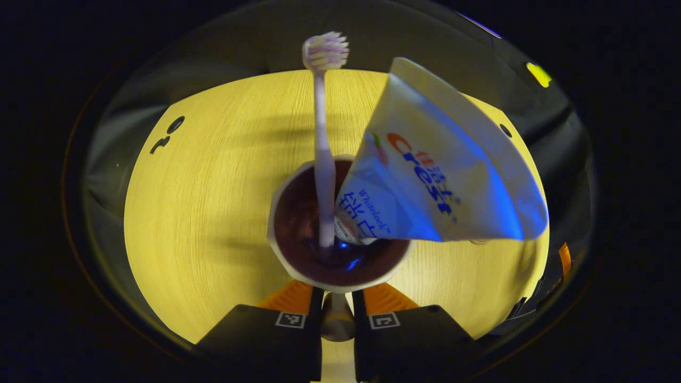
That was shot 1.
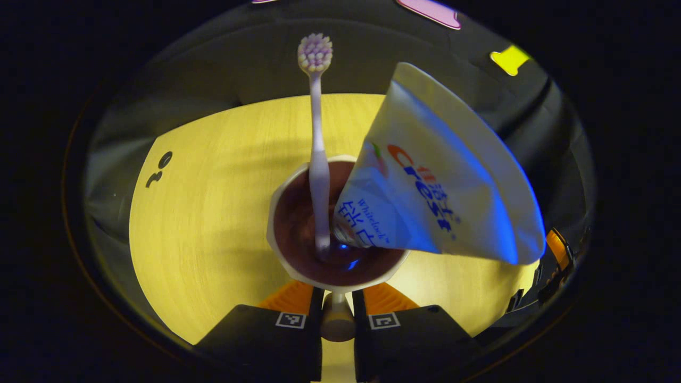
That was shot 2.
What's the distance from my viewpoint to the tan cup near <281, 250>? 7.8 centimetres
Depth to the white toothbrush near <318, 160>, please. 8.7 centimetres
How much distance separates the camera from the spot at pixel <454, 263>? 20.8 centimetres
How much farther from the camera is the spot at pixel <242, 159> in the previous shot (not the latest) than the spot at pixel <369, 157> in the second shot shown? 13.4 centimetres
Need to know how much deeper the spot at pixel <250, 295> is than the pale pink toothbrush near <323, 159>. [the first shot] 5.8 centimetres
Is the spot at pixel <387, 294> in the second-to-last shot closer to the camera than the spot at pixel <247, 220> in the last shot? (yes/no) yes
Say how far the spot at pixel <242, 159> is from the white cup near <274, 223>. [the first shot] 16.6 centimetres
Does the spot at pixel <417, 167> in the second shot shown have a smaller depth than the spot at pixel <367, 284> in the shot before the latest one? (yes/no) yes
